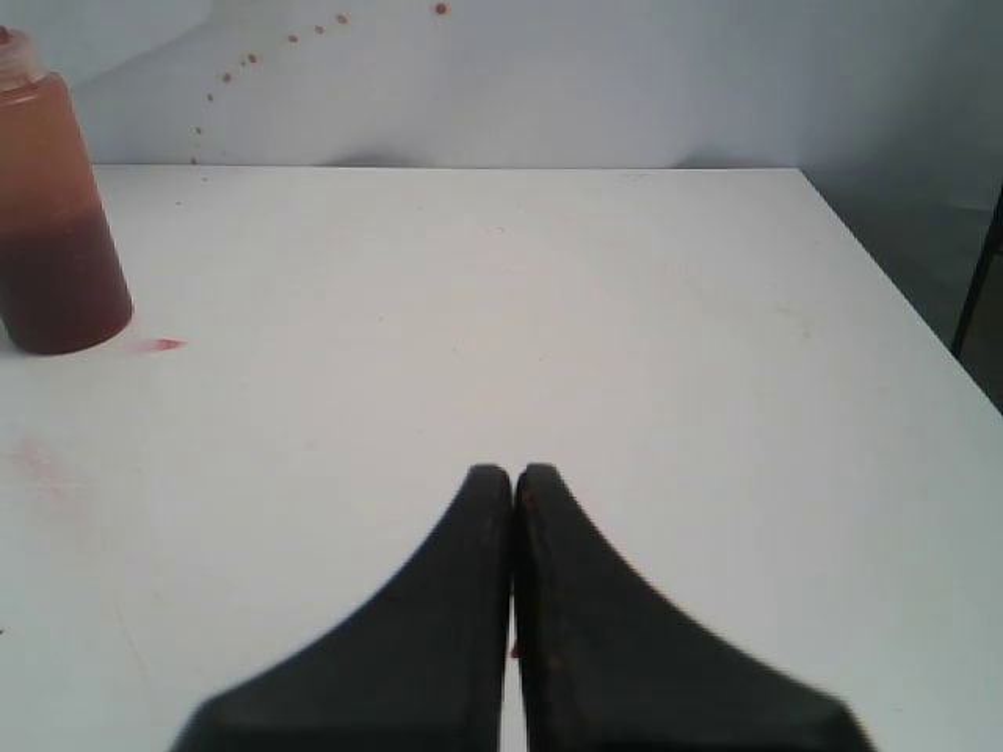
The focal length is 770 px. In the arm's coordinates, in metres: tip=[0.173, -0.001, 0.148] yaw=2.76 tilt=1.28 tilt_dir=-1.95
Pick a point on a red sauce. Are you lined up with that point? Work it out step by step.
Red sauce: pixel (65, 293)
Going straight down, the gripper lands: below the picture
Error right in the picture ~ -0.244 m
Error up in the picture ~ 0.296 m
Picture right, in the arm's axes = (cos(yaw), sin(yaw)) = (cos(2.76), sin(2.76)) = (-0.928, 0.372)
Picture up, in the arm's axes = (-sin(yaw), cos(yaw)) = (-0.372, -0.928)
Move = error right * picture right + error up * picture up = -0.244 * (-0.928, 0.372) + 0.296 * (-0.372, -0.928) = (0.116, -0.365) m
Target = tip + move = (0.173, -0.001) + (0.116, -0.365) = (0.289, -0.366) m
Distance to move = sqrt(0.116**2 + (-0.365)**2) = 0.383 m
Lined up (within 0.02 m)? 0.383 >= 0.02, so no
